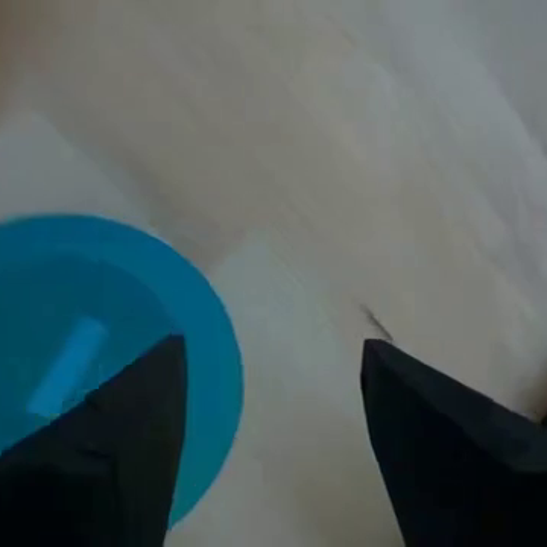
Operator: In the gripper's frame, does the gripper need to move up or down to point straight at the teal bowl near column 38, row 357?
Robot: down
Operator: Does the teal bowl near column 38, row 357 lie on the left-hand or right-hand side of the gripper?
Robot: left
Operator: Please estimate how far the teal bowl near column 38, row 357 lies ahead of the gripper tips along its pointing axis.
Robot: 78 mm
